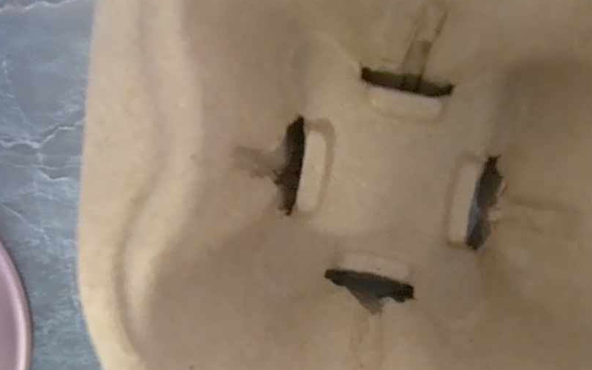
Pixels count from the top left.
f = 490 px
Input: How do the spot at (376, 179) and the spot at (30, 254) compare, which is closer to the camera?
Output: The spot at (376, 179)
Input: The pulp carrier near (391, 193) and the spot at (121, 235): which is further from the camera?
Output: The pulp carrier near (391, 193)
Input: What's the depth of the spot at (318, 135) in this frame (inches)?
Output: 4.8 inches
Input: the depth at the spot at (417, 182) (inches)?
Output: 4.7 inches
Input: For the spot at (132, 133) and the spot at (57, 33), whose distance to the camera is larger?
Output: The spot at (57, 33)
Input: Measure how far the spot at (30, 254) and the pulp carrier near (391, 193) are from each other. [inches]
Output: 4.3 inches
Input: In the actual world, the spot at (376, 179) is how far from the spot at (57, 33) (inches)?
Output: 4.0 inches
